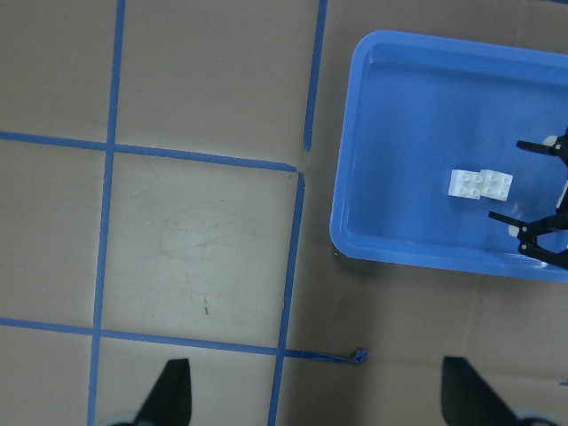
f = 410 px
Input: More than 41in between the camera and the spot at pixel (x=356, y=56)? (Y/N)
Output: N
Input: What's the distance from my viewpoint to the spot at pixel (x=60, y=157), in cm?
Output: Approximately 50.9cm
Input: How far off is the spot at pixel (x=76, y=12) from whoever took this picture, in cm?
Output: Approximately 49.2cm
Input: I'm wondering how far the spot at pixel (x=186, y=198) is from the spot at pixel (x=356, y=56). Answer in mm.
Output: Approximately 264mm
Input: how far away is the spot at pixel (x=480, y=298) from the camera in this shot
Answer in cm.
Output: Approximately 53.0cm
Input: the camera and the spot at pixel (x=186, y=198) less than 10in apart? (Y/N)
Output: N
